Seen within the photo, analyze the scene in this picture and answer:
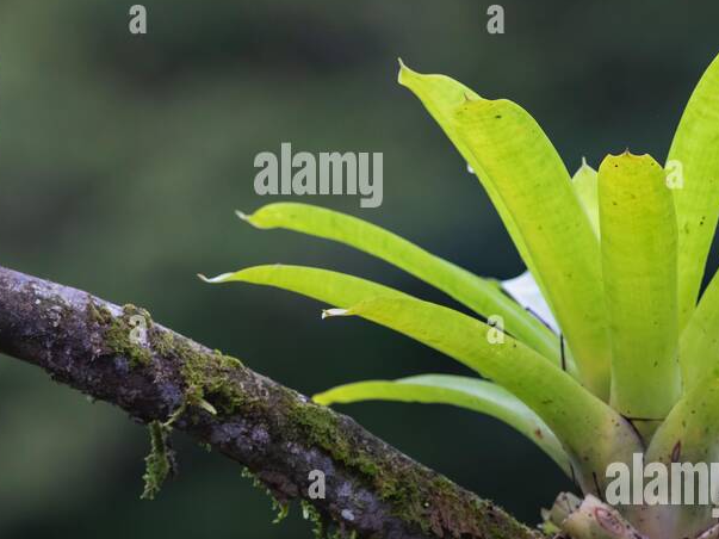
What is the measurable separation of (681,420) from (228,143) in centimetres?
477

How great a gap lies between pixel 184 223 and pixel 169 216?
4.0 inches

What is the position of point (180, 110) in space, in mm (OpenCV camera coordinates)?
(-835, -743, 7430)

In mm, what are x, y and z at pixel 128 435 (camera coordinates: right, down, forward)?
(-994, 714, 6859)

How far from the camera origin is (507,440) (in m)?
6.72

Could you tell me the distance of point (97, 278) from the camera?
683cm

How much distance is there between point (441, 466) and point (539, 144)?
14.4 feet

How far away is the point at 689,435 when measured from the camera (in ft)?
8.51

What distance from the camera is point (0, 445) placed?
671cm

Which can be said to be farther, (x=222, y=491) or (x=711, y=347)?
(x=222, y=491)

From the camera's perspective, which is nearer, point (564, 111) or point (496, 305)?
point (496, 305)

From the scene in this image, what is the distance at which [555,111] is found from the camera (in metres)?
7.23

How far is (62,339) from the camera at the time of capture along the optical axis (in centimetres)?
250

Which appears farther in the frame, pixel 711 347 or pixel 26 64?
pixel 26 64

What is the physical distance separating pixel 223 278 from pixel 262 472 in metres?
0.32

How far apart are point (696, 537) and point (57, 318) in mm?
1081

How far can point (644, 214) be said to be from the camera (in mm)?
2358

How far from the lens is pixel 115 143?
7333mm

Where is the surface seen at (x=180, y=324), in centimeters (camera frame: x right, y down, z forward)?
(-74, 23, 662)

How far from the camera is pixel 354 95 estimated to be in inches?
292

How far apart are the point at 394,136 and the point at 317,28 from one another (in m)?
0.76
